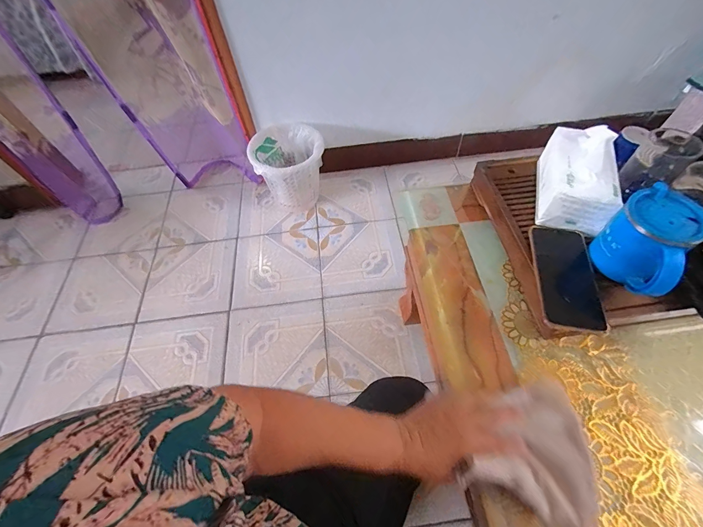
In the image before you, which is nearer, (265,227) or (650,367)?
(650,367)

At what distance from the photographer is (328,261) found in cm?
112.6

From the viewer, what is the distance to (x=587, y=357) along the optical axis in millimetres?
452

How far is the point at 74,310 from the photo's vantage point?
1.04m

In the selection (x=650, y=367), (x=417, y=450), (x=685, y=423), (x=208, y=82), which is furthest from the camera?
(x=208, y=82)

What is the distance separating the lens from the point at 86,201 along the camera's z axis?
1.24 metres

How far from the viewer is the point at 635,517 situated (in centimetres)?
35.8

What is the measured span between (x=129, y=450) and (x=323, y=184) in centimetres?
117.5

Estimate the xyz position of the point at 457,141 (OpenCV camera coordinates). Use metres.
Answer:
(0.426, -0.493, 1.292)

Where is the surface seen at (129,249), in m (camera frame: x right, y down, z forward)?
(-0.805, -0.051, 1.164)

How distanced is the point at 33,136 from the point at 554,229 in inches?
60.69

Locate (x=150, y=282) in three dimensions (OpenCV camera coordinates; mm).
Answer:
(-675, 62, 1078)

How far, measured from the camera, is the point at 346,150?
1.24 m

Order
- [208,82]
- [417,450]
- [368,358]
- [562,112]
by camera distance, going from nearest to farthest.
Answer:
1. [417,450]
2. [368,358]
3. [208,82]
4. [562,112]

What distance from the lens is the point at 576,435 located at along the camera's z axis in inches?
14.80

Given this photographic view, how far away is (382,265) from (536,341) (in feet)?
2.19

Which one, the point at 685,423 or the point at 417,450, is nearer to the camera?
the point at 417,450

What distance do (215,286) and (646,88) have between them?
5.616ft

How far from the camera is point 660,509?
362 millimetres

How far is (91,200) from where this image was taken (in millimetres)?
1238

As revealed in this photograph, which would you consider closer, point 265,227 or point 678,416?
point 678,416

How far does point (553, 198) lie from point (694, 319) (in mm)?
280

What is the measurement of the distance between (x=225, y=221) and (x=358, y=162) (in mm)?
574
